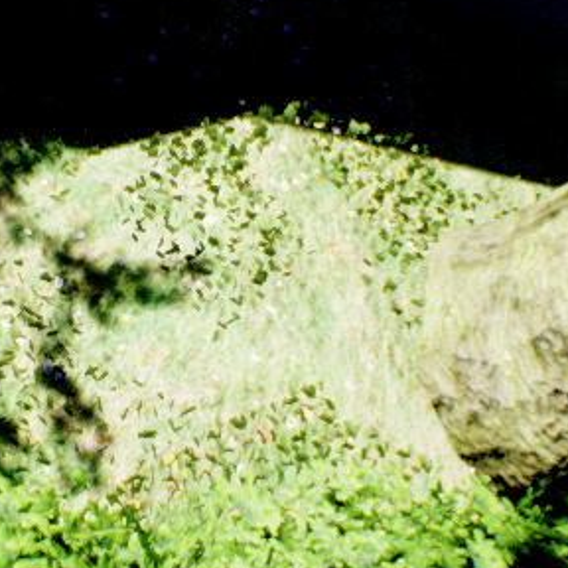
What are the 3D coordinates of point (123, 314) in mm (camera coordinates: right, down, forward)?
(-1138, 215, 4312)

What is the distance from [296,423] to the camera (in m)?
4.44

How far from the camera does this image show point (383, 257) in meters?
5.79

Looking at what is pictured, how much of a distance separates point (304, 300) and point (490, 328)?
1484 mm

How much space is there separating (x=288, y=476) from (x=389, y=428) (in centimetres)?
107

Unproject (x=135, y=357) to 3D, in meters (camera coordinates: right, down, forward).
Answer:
(-1.03, 0.51, 4.20)

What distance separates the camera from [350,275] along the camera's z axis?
550 centimetres

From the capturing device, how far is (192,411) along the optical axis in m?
4.14

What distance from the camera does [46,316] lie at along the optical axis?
4106 mm

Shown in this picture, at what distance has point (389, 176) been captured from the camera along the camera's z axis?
656 cm

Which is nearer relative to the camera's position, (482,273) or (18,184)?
(18,184)

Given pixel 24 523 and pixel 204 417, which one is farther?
pixel 204 417

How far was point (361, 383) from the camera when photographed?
16.4ft

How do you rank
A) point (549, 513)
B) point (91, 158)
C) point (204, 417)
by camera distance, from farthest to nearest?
1. point (91, 158)
2. point (204, 417)
3. point (549, 513)

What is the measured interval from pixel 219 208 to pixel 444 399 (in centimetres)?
232

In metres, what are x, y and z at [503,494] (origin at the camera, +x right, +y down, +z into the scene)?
(1.64, 1.63, 5.34)

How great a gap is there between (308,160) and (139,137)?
1569 mm

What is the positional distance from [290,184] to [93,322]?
2.22 meters

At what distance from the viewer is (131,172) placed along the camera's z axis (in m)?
4.85

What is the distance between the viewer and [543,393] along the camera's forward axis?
4.96 metres

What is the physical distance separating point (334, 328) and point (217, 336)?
1079 mm

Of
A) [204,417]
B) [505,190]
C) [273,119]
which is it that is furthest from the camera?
[505,190]

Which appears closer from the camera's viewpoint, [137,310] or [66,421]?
[66,421]
